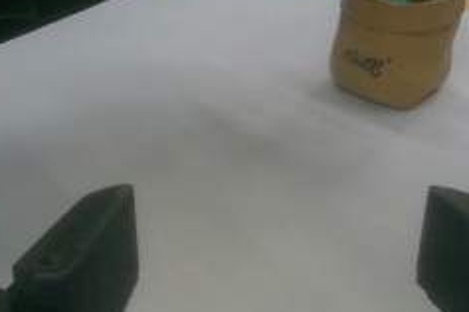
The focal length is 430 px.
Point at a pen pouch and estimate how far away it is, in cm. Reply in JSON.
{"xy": [394, 38], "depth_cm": 27.2}
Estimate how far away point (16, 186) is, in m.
0.295
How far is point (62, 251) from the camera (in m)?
0.071
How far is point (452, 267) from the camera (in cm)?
8.8
